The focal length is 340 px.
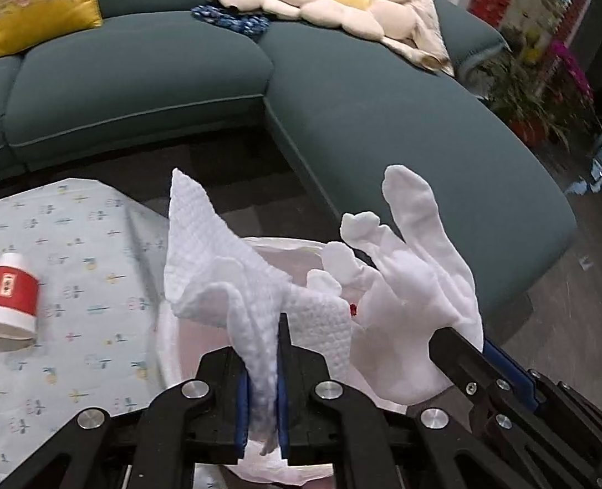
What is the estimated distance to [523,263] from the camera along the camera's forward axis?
61.8cm

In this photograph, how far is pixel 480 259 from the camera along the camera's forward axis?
0.583m

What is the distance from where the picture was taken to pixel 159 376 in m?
0.287

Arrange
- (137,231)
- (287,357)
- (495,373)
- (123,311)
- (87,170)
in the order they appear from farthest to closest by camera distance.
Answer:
(87,170), (137,231), (123,311), (495,373), (287,357)

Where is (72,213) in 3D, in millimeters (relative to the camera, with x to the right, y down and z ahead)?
(-289, -38, 362)

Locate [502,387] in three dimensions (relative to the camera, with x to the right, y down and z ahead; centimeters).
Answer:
(7.8, 5.4, 10.5)

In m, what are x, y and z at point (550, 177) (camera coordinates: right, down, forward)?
(0.778, -0.196, 0.832)

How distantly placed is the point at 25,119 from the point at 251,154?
75.0 cm

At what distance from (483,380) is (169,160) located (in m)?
1.107

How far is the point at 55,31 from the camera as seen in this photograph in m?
0.667

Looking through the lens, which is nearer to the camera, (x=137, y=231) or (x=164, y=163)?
(x=137, y=231)

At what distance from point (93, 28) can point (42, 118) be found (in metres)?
0.396

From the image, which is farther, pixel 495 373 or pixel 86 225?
pixel 86 225

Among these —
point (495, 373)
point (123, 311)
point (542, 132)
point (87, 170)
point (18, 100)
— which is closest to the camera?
point (495, 373)

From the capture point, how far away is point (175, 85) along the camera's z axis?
0.710m

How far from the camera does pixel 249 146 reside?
1.166 metres

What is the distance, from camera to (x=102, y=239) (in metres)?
0.354

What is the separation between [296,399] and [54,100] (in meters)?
0.828

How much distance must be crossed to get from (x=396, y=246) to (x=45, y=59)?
3.249 feet

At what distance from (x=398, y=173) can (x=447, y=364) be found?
91mm

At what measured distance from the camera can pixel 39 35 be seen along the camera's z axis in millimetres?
645

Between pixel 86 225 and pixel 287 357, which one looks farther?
pixel 86 225

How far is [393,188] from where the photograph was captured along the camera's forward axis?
15.8cm
